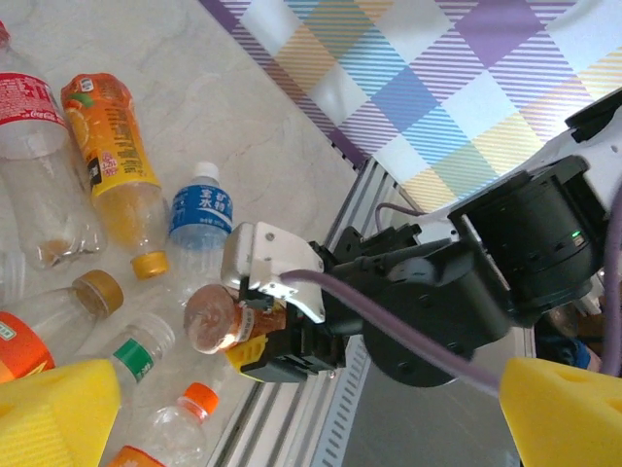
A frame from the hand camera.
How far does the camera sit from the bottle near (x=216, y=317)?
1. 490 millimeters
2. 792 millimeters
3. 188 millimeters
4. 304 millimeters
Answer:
4
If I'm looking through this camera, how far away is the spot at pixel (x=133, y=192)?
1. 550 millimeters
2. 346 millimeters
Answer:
2
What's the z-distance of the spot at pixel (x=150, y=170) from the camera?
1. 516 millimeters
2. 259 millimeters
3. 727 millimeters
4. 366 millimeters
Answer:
4
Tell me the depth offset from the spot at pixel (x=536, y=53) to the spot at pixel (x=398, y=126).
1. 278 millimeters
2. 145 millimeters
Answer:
2
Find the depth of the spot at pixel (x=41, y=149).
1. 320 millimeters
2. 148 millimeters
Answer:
1
